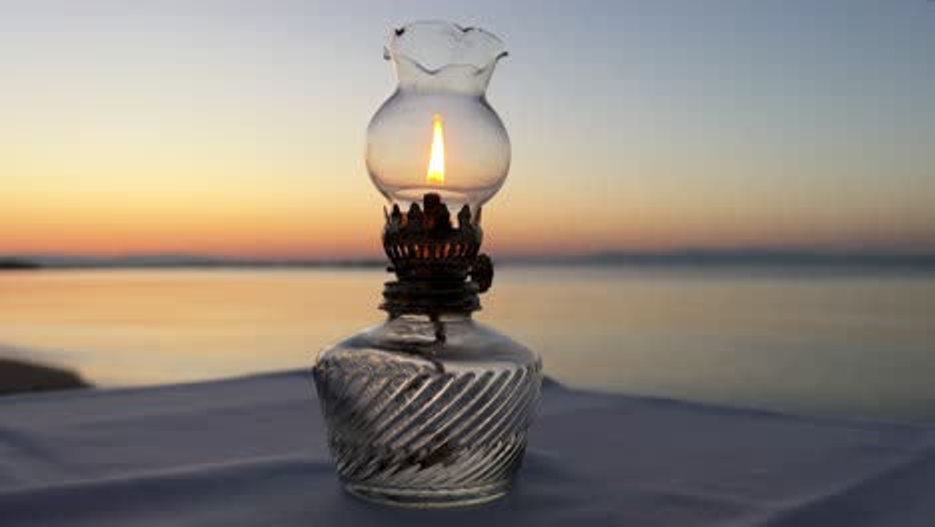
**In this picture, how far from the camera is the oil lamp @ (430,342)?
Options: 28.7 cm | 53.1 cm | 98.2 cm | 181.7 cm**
53.1 cm

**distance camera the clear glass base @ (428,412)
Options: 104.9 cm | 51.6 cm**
51.6 cm

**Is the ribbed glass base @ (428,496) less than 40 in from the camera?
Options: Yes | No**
Yes

